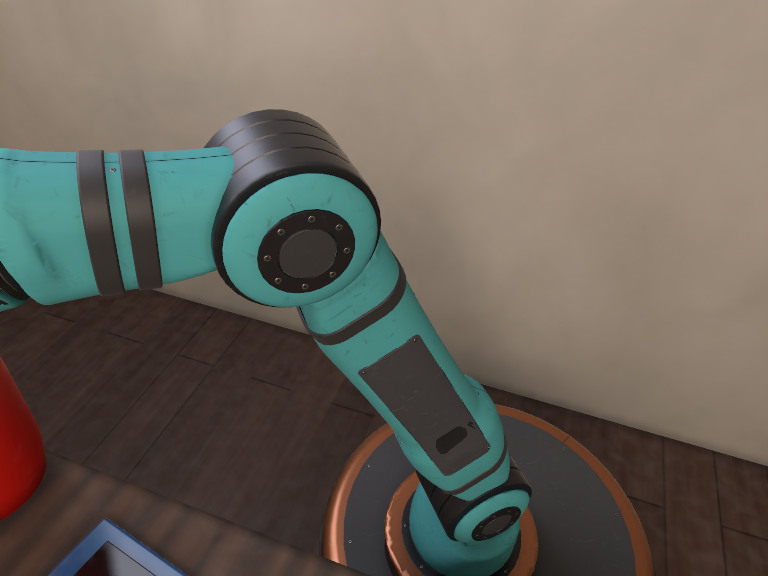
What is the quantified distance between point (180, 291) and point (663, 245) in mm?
1597

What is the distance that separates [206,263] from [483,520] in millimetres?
580

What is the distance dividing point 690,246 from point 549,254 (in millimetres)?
316

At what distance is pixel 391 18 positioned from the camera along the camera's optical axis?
1202mm

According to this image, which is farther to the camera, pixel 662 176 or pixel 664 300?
pixel 664 300

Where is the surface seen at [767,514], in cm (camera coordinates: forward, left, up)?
(150.6, -103.2, -60.9)

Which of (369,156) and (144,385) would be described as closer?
(369,156)

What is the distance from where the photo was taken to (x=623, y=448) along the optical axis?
64.91 inches

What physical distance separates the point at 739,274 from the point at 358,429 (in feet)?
3.523

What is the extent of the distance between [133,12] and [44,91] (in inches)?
19.02

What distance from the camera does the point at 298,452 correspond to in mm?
1606

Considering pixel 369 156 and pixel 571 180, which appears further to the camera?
pixel 369 156

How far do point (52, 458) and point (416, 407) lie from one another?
53.8 cm

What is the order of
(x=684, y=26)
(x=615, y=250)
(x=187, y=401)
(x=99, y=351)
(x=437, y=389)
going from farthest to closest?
(x=99, y=351), (x=187, y=401), (x=615, y=250), (x=684, y=26), (x=437, y=389)

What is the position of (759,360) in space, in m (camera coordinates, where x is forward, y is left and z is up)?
(1.412, -0.947, -0.183)

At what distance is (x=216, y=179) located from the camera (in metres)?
0.361

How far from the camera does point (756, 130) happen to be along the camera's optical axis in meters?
1.097

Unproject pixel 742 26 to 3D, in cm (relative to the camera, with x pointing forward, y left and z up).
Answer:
(100.3, -64.2, 46.8)

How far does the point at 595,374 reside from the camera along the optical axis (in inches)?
64.01

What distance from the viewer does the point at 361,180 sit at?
1.243ft

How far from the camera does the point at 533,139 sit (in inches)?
49.58

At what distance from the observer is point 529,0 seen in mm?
1092

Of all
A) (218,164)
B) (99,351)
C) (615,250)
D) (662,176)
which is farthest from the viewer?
(99,351)
